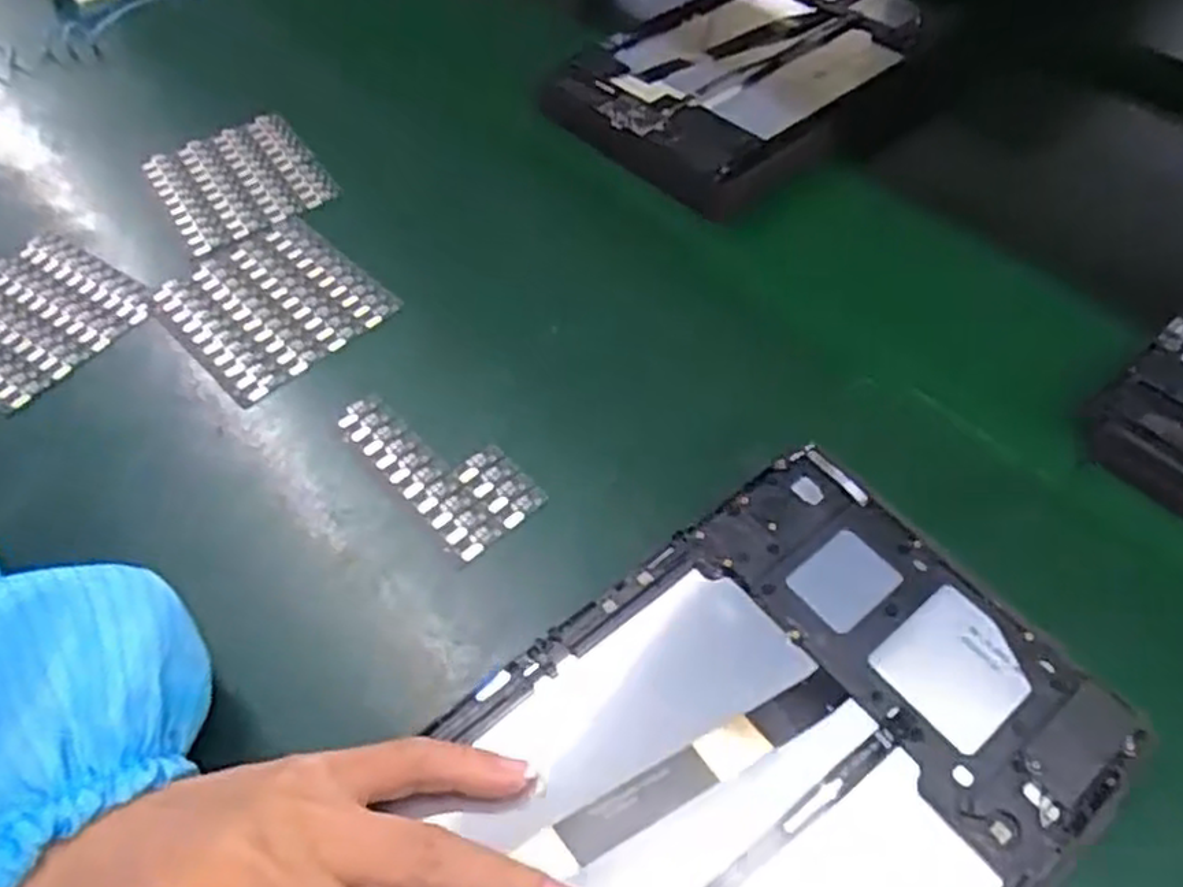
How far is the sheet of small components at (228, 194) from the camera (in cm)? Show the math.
Endpoints: (167, 213), (310, 150)
Real span: about 8.6 cm
Apparent span = sqrt((310 - 167)^2 + (213 - 150)^2) = 156 px
Focal length: about 900 px
Distance from the camera = focal length * real span / apparent span = 900 * 8.6 / 156 = 49.6 cm
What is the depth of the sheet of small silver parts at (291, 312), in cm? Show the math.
Endpoints: (192, 355), (347, 257)
Real span: about 8.8 cm
Apparent span = sqrt((347 - 192)^2 + (355 - 257)^2) = 183 px
Distance from the camera = focal length * real span / apparent span = 900 * 8.8 / 183 = 43.3 cm
